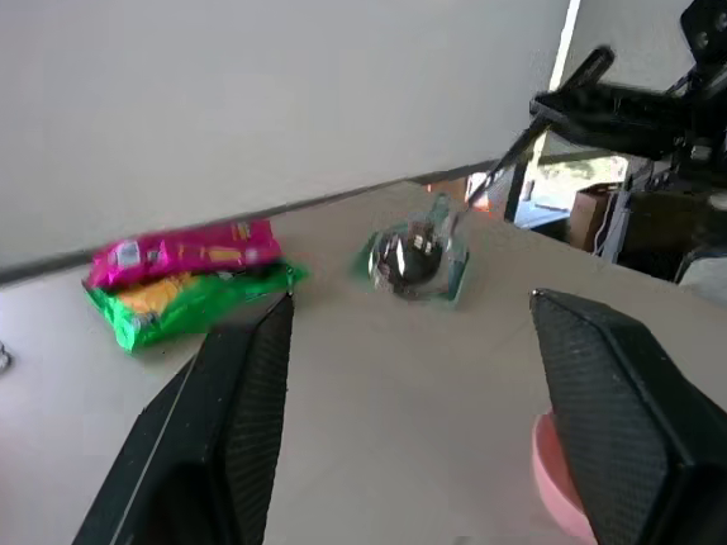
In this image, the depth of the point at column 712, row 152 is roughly 9.3 in.
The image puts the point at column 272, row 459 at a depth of 3.1 in.
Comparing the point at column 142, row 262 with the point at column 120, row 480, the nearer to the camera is the point at column 120, row 480.
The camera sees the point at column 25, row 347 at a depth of 17.5 in.
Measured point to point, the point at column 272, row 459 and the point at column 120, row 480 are 1.0 in apart.
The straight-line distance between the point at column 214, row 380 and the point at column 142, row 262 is 20.0 in.
